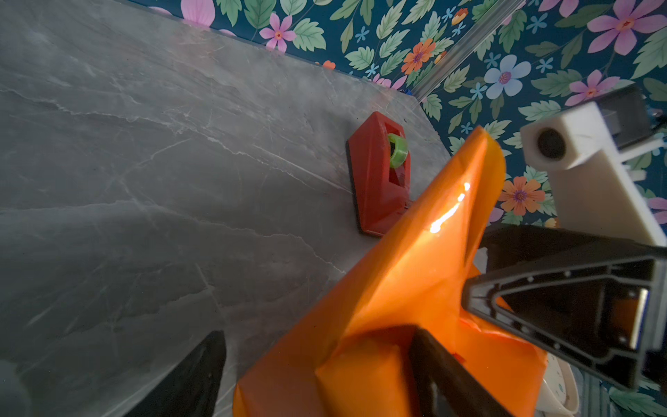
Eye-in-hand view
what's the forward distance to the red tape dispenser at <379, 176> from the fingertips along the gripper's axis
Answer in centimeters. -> about 21.8 cm
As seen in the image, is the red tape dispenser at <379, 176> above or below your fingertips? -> above
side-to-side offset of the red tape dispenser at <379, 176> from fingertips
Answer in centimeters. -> 7.7 cm right
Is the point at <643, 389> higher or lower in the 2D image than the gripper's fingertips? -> lower
